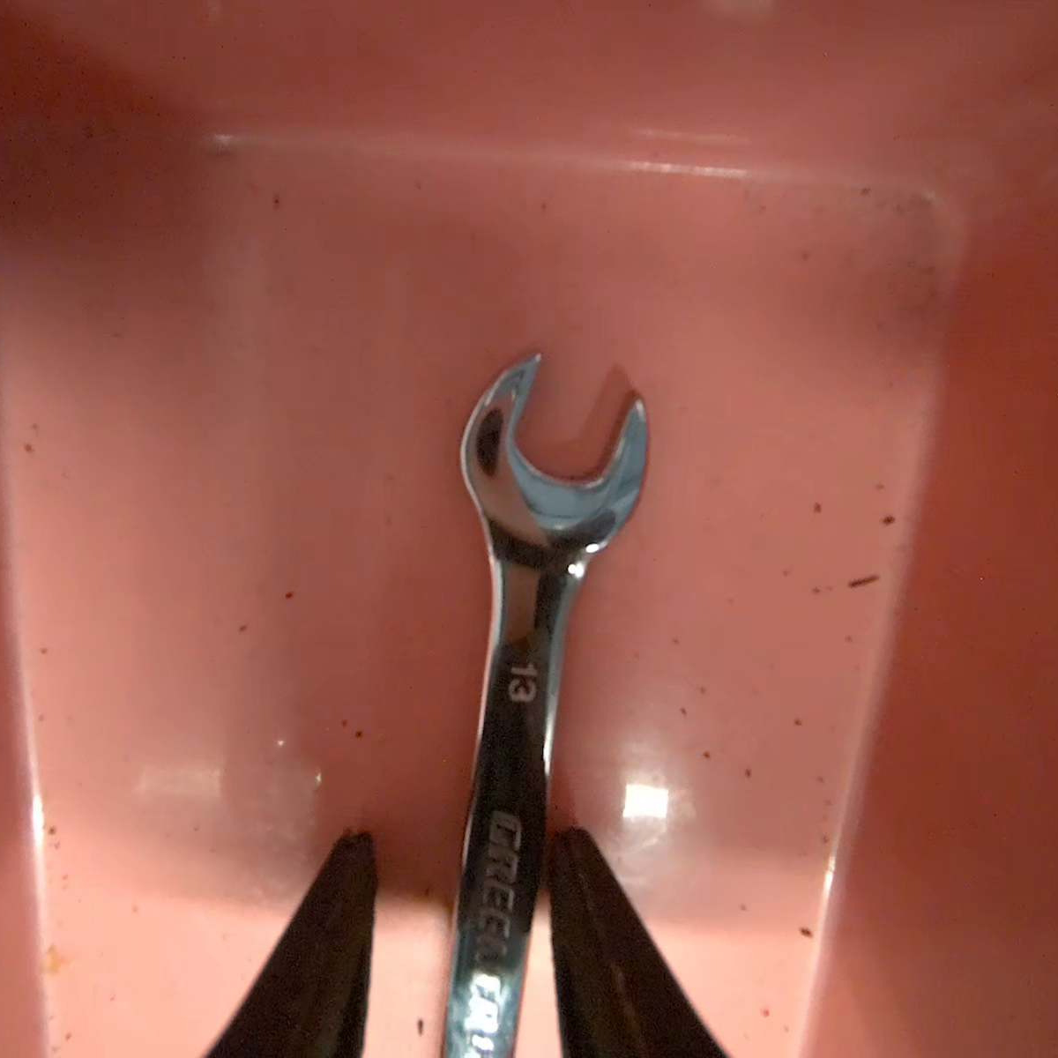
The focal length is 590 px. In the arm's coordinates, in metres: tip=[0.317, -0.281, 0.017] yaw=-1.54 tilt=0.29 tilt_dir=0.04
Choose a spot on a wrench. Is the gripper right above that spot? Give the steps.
Wrench: at (525, 642)
Going straight down, the gripper lands at: (465, 860)
Gap right in the image ~ 0.009 m
Gap up in the image ~ 0.035 m
Image right, in the arm's axes = (cos(yaw), sin(yaw)) = (cos(-1.54), sin(-1.54)) = (0.031, -1.000)
Image up, in the arm's axes = (-sin(yaw), cos(yaw)) = (1.000, 0.031)
Move = gap right * image right + gap up * image up = 0.009 * (0.031, -1.000) + 0.035 * (1.000, 0.031) = (0.035, -0.008) m
Target = tip + move = (0.317, -0.281) + (0.035, -0.008) = (0.352, -0.289) m
Length of the move = sqrt(0.035**2 + (-0.008)**2) = 0.036 m
Lined up (within 0.02 m)? 0.036 >= 0.02, so no
